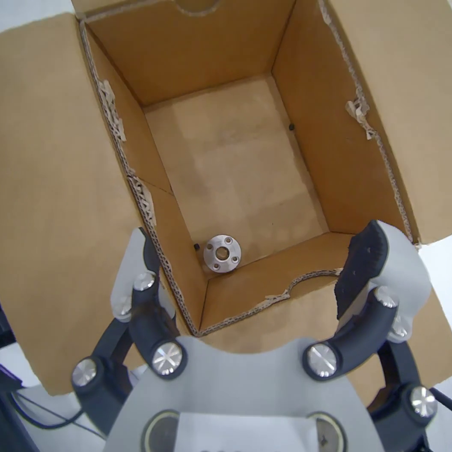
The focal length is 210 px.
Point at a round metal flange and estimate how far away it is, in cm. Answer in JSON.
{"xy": [223, 250], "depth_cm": 31.4}
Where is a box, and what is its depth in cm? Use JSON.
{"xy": [278, 126], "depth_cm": 33.8}
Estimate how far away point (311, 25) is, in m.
0.208
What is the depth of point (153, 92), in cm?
28.6
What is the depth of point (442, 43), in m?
0.175
